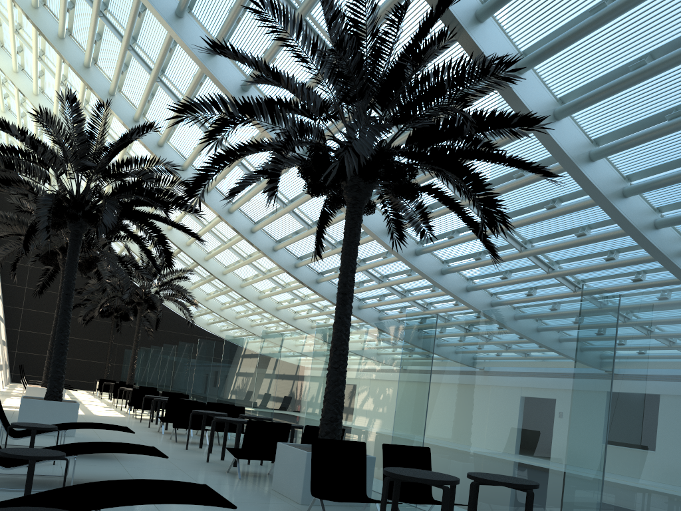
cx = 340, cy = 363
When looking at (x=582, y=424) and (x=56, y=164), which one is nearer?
(x=582, y=424)

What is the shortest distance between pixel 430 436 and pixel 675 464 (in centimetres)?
337

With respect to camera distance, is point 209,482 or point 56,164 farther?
point 56,164

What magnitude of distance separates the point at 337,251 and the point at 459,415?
431 inches

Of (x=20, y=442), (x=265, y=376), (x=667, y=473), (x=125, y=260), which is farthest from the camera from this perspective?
(x=125, y=260)

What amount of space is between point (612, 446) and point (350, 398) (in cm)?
512

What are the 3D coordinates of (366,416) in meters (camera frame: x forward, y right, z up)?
(9.37, 0.41, -0.85)

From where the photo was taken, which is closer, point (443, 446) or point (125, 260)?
point (443, 446)

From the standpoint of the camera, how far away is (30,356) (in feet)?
108

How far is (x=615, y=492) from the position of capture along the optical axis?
17.3 ft

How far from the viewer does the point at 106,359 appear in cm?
3203

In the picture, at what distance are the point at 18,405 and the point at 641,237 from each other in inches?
657

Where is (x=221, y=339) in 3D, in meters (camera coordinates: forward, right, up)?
(38.11, -7.85, 1.61)

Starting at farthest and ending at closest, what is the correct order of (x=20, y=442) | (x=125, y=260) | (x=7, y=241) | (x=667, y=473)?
1. (x=7, y=241)
2. (x=125, y=260)
3. (x=20, y=442)
4. (x=667, y=473)

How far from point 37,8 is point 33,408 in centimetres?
1267

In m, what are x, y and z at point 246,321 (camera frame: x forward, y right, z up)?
(32.03, -5.20, 2.34)

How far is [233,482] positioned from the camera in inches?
319

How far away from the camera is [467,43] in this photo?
27.6 feet

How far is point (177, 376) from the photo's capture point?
20345 millimetres

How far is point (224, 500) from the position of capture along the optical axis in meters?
4.58

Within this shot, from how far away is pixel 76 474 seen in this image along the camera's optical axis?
7.34 metres

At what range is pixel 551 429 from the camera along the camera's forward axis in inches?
237

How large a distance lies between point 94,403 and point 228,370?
9.83m
